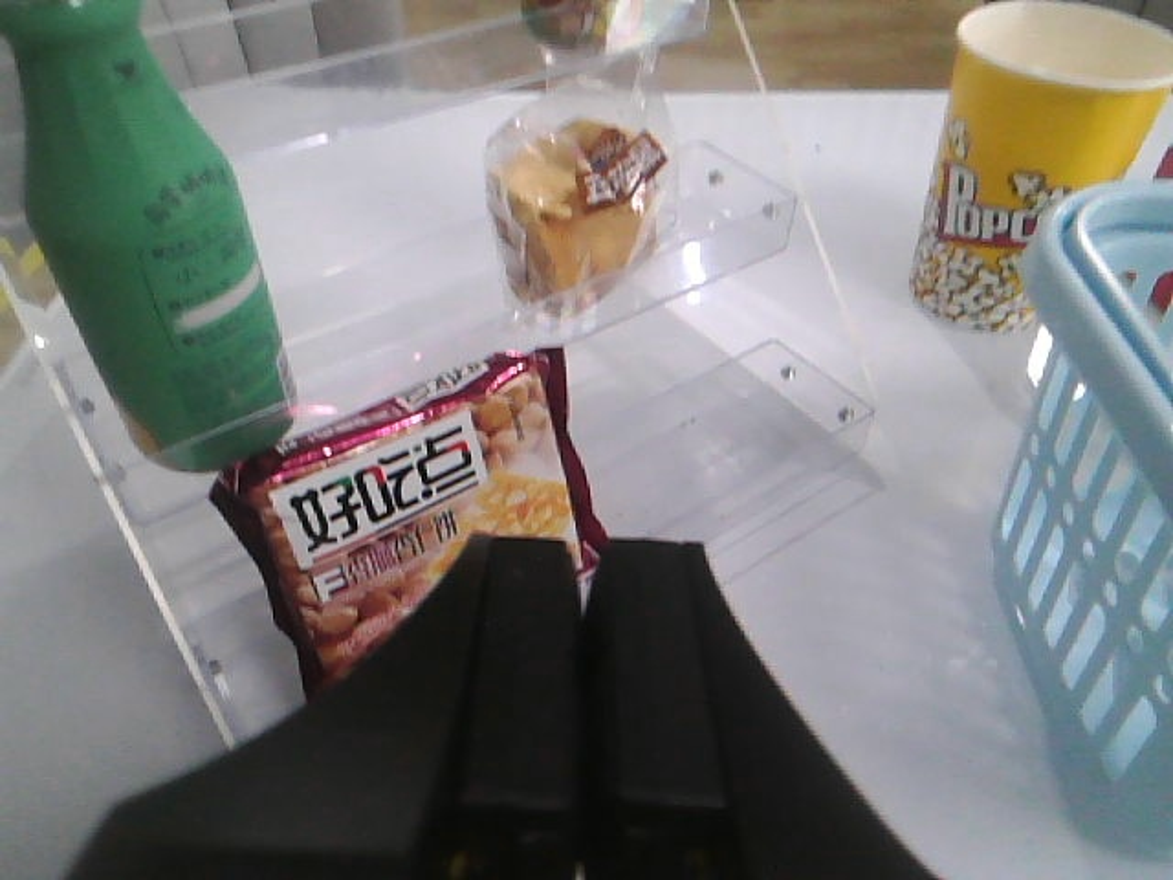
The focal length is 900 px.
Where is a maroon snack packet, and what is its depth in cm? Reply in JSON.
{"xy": [413, 523], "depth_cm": 35.1}
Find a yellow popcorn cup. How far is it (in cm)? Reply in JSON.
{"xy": [1027, 165], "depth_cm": 49.8}
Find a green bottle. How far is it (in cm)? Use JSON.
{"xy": [156, 257], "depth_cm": 28.9}
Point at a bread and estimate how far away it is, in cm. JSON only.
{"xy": [572, 200], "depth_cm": 39.2}
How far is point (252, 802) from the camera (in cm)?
6.6
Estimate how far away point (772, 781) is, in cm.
7.5
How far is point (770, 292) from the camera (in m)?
0.62
